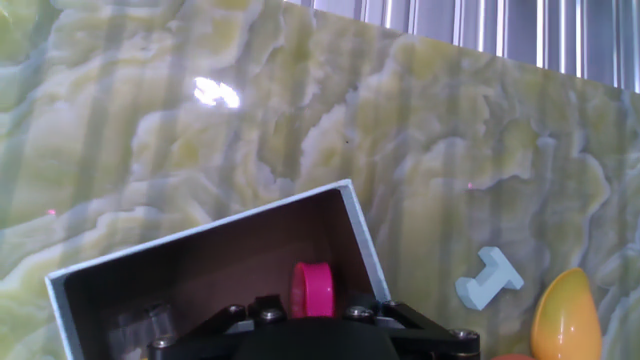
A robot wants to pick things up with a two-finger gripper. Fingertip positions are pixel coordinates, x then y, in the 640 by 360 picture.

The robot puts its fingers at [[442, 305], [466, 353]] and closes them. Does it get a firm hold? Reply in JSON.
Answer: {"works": false, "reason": "misses"}

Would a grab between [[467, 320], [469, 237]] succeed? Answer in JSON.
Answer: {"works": true}

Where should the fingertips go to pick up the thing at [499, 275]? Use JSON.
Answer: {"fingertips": [[463, 255], [499, 307]]}

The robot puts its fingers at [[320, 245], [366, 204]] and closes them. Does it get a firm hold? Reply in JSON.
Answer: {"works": true}

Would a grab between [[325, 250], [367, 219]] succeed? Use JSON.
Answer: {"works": true}

